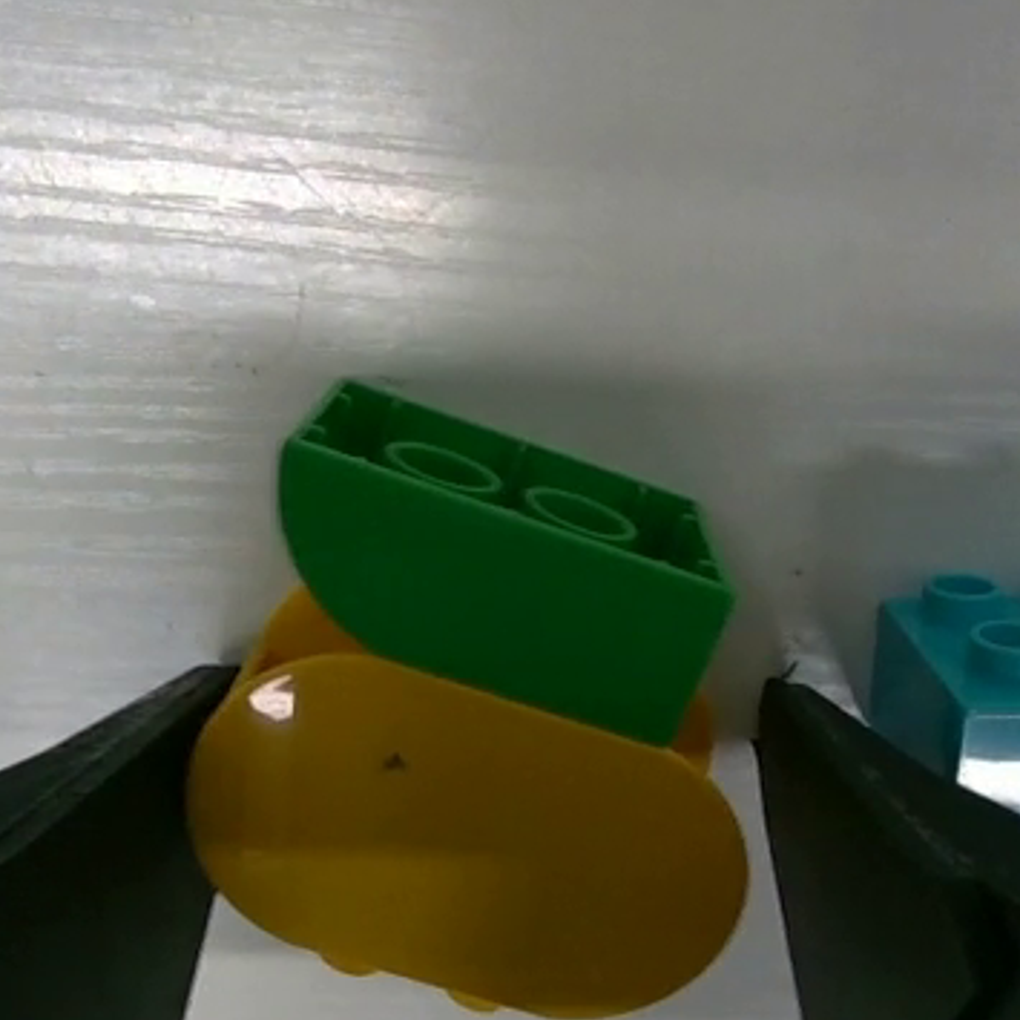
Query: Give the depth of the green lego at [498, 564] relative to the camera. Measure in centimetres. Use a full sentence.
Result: In this image, the depth of the green lego at [498, 564] is roughly 11.5cm.
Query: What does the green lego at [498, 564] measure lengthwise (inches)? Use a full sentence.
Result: The physical length of the green lego at [498, 564] comes to roughly 1.9in.
